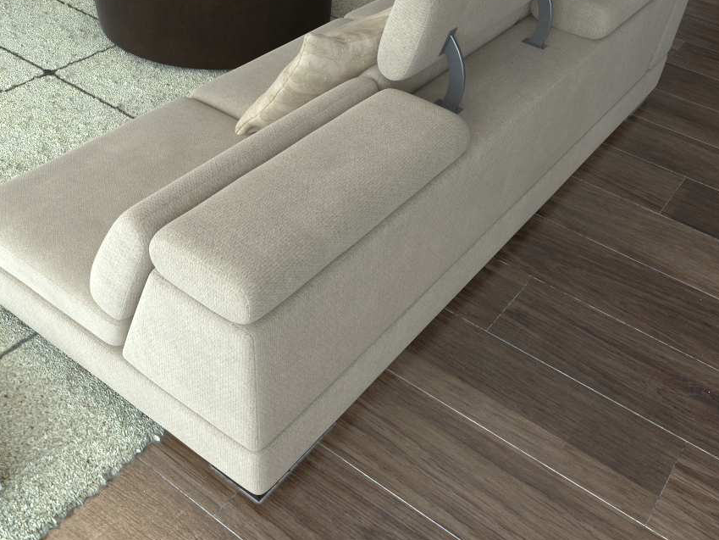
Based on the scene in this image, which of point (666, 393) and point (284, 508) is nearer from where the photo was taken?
point (284, 508)

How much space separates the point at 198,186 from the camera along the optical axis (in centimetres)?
147

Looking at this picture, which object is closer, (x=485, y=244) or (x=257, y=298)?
(x=257, y=298)

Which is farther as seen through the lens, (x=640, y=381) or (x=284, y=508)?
(x=640, y=381)

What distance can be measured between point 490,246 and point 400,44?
742 millimetres

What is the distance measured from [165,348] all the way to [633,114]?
238cm

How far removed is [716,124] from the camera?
314 centimetres

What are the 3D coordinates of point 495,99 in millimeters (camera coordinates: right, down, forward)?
(364, -454, 1989)

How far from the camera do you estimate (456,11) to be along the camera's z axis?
68.9 inches

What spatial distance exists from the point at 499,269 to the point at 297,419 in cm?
98

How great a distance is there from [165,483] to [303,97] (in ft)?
3.29

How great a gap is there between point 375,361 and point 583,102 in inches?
44.5

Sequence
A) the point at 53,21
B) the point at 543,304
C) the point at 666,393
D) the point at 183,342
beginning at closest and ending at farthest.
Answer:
the point at 183,342 < the point at 666,393 < the point at 543,304 < the point at 53,21

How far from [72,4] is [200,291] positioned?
2730 millimetres

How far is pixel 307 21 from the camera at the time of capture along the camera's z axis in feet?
10.5

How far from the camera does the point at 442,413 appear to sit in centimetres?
195

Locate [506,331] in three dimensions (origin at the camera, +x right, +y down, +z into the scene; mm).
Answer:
(429, 180, 2180)

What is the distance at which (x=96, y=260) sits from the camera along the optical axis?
1.53m

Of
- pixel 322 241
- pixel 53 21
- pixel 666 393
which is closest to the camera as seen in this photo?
pixel 322 241

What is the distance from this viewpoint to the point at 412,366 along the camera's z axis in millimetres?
2062

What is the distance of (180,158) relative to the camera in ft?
6.70

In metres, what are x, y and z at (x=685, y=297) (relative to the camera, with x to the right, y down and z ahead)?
(1.02, 0.09, 2.33)

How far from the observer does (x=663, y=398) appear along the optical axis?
2031 millimetres
